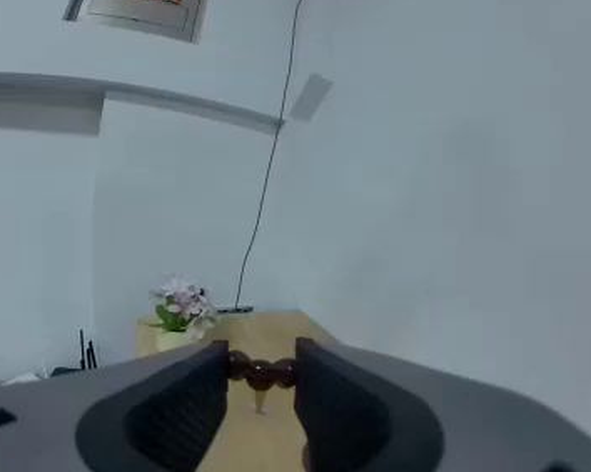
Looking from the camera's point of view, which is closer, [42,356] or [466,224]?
[466,224]

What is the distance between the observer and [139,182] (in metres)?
0.753

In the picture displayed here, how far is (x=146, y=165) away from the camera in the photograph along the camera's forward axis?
75.3cm

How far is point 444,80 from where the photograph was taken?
0.553m

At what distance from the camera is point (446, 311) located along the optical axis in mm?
570

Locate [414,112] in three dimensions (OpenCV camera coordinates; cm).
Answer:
(33.9, -33.4, 63.4)

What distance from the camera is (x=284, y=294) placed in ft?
3.659

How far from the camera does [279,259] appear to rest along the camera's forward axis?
1.151 m

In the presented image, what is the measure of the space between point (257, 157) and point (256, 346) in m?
0.710

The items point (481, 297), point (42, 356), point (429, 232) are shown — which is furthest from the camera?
point (42, 356)

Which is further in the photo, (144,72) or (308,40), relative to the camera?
(308,40)

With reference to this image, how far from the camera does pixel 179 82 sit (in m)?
0.701

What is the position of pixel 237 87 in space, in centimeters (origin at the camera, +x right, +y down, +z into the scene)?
(-20.1, -55.0, 82.4)

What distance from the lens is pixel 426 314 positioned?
0.611m

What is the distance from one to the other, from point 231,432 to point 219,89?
0.991 m

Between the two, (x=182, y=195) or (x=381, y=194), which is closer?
(x=381, y=194)

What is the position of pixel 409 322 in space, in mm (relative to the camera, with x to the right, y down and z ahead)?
(307, 232, 647)

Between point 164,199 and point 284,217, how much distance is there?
0.518 meters

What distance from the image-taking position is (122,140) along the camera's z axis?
2.255 feet

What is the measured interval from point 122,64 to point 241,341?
95.9 centimetres

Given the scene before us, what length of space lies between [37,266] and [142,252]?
1.342 feet

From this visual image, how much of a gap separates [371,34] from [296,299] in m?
1.044

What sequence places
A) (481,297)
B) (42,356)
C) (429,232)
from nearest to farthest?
(481,297) → (429,232) → (42,356)
